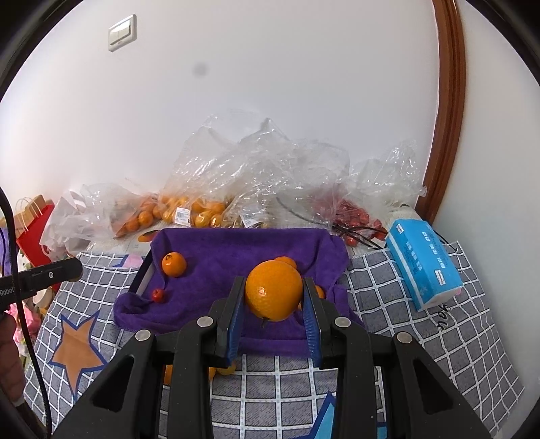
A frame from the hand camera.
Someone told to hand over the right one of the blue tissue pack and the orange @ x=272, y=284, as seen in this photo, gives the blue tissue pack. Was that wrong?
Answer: no
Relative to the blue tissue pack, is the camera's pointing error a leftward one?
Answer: yes
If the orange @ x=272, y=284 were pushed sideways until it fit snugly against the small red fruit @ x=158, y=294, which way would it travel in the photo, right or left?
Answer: left
